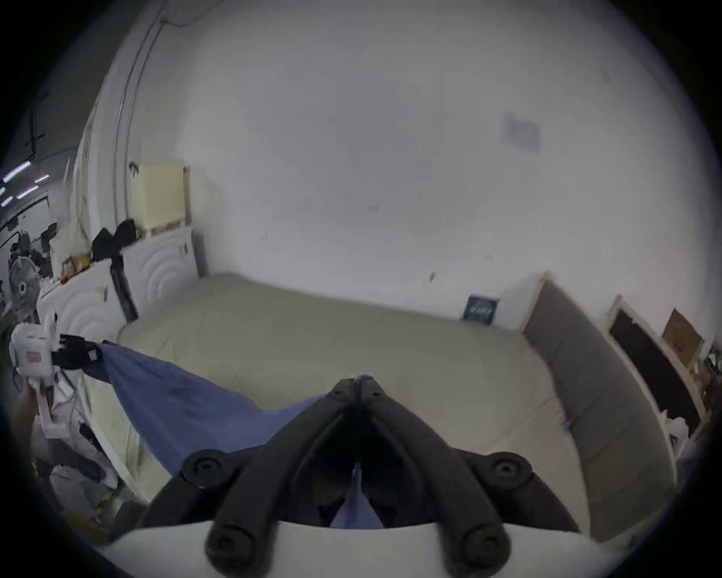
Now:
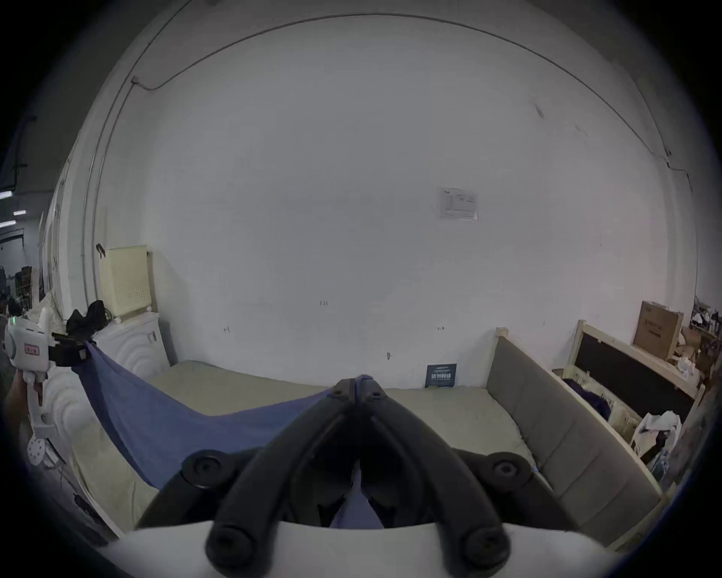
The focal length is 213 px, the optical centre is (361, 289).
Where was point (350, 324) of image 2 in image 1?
[397, 237]
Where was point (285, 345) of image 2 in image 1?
[324, 254]
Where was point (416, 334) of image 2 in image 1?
[464, 259]
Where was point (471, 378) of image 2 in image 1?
[509, 320]
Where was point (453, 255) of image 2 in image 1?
[511, 184]
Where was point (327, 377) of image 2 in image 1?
[365, 292]
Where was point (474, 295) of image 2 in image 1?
[527, 231]
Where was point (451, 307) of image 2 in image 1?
[503, 238]
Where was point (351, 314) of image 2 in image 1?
[400, 226]
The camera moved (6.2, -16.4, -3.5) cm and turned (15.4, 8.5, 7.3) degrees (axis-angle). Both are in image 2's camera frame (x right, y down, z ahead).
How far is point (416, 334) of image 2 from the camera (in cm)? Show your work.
Match in image 1: (464, 259)
Lens distortion: too large to triangulate
Depth by eye ≈ 106.1 cm
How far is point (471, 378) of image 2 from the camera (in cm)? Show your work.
Match in image 1: (509, 320)
Lens distortion: too large to triangulate
Depth by eye ≈ 108.0 cm
